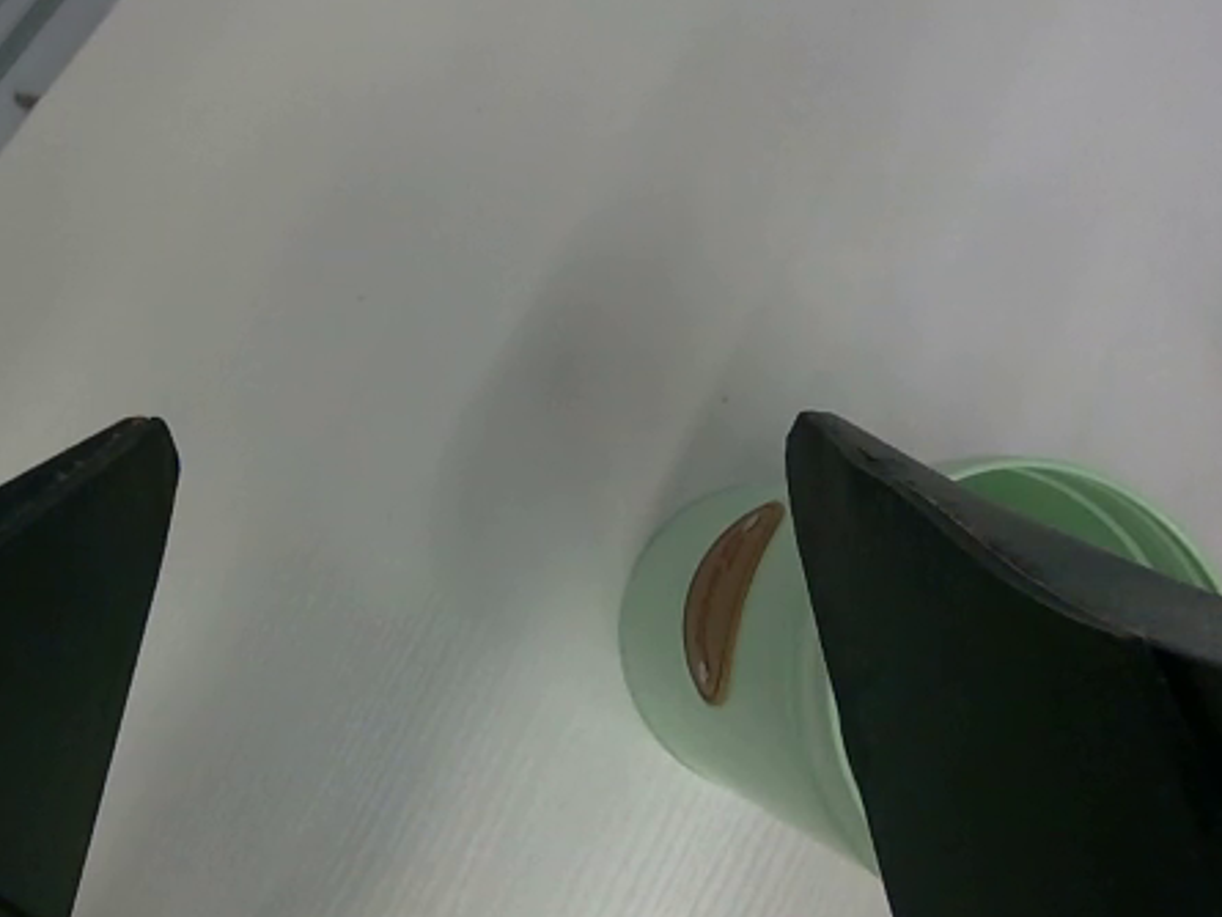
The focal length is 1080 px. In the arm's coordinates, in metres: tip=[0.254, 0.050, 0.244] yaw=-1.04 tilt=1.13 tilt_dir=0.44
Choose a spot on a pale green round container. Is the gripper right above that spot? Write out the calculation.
Pale green round container: pixel (770, 745)
Going straight down, the gripper lands at: (368, 529)
Gap right in the picture ~ 0.092 m
Gap up in the picture ~ -0.057 m
Picture right, in the arm's axes = (cos(yaw), sin(yaw)) = (cos(-1.04), sin(-1.04)) = (0.506, -0.862)
Picture up, in the arm's axes = (-sin(yaw), cos(yaw)) = (0.862, 0.506)
Move = gap right * picture right + gap up * picture up = 0.092 * (0.506, -0.862) + (-0.057) * (0.862, 0.506) = (-0.003, -0.108) m
Target = tip + move = (0.254, 0.050) + (-0.003, -0.108) = (0.251, -0.058) m
Length of the move = sqrt((-0.003)**2 + (-0.108)**2) = 0.108 m
Lined up (within 0.02 m)? 0.108 >= 0.02, so no
